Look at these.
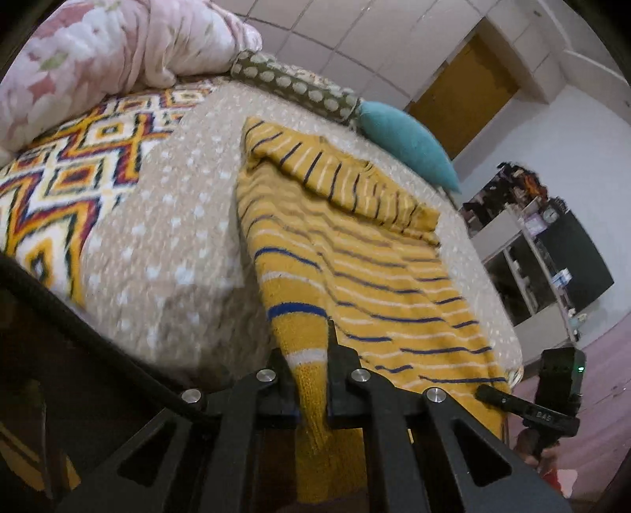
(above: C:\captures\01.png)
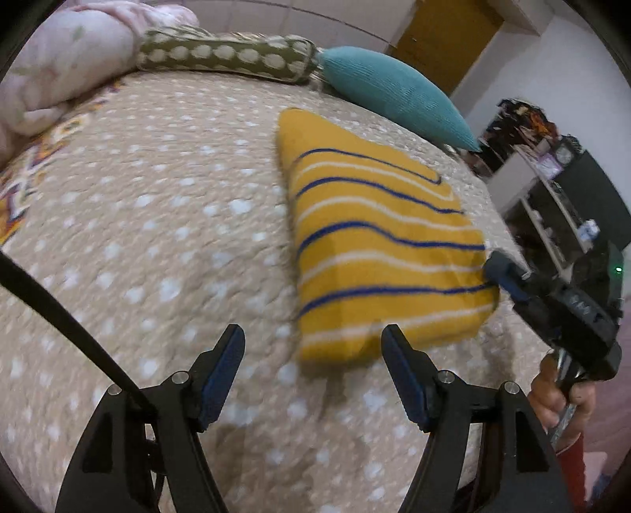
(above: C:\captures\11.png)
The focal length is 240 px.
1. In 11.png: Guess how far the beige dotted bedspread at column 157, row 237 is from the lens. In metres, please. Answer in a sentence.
The beige dotted bedspread at column 157, row 237 lies at roughly 0.184m from the camera.
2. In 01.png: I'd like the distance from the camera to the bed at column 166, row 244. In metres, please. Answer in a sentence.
The scene depth at the bed at column 166, row 244 is 0.185m.
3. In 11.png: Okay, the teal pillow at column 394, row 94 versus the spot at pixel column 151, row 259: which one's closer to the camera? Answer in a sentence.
Measured from the camera, the closer of the teal pillow at column 394, row 94 and the spot at pixel column 151, row 259 is the spot at pixel column 151, row 259.
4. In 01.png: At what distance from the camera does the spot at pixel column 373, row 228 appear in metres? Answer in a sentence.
The distance between the lens and the spot at pixel column 373, row 228 is 0.358m.
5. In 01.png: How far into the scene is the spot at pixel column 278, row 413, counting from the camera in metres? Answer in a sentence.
The scene depth at the spot at pixel column 278, row 413 is 0.069m.
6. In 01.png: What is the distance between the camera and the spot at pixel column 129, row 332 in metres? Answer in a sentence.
Along the camera's viewing axis, the spot at pixel column 129, row 332 is 0.146m out.
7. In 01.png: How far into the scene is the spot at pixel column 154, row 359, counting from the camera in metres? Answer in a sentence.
The spot at pixel column 154, row 359 lies at roughly 0.152m from the camera.
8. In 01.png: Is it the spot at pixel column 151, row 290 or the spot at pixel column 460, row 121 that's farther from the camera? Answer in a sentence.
Of the spot at pixel column 151, row 290 and the spot at pixel column 460, row 121, the more remote from the camera is the spot at pixel column 460, row 121.
